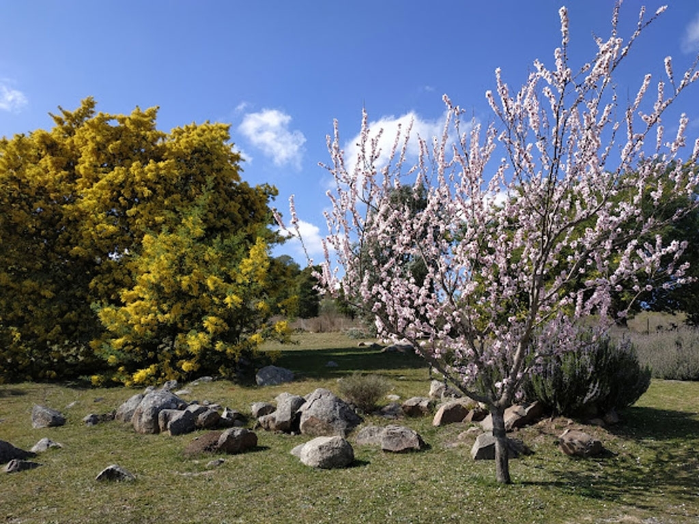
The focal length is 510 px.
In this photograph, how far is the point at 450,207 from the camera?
649cm

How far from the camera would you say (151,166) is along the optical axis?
18.9 m

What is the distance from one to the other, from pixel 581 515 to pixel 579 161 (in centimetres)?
372

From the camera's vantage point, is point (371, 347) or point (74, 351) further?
point (371, 347)

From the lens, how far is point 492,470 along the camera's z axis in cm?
681

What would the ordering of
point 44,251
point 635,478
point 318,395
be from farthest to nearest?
1. point 44,251
2. point 318,395
3. point 635,478

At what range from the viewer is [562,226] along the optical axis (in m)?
5.58

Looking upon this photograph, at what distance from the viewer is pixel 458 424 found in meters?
9.41

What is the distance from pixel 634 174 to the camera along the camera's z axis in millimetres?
6543

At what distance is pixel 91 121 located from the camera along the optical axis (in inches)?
785

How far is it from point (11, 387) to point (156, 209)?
7574 millimetres

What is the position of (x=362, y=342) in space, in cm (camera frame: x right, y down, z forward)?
(66, 419, 2688)

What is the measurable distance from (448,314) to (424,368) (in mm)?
11162

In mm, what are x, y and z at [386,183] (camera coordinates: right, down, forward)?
(498, -1067, 7016)

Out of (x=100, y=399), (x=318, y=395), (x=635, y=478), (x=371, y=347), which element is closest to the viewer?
(x=635, y=478)

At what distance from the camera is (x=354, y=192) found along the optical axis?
6.83m

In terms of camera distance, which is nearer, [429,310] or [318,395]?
[429,310]

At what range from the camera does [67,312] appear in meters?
18.6

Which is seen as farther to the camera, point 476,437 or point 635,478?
point 476,437

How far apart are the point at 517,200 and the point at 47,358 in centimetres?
1840

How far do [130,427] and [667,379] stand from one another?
1432 centimetres

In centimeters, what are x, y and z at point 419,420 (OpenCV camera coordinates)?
(137, 312, 1009)

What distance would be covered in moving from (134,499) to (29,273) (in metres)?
15.6
